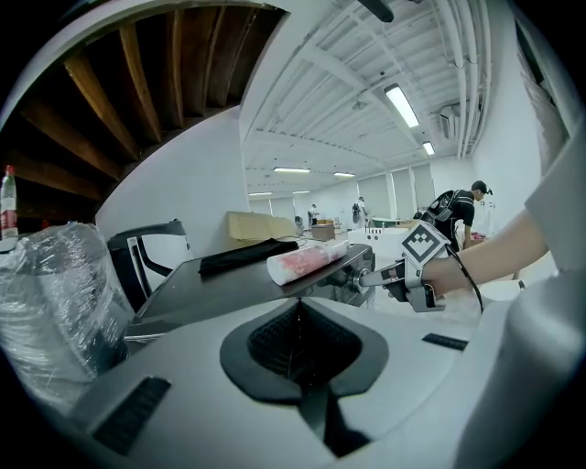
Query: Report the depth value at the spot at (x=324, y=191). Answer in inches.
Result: Around 223.8 in
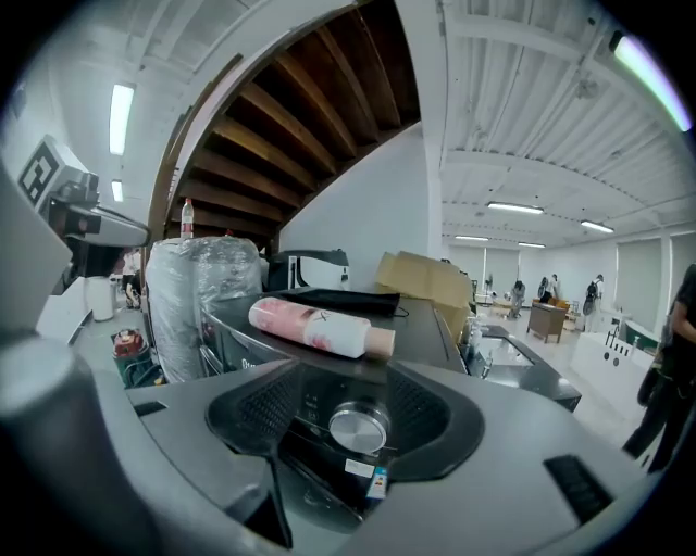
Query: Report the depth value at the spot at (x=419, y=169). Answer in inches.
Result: Around 53.1 in
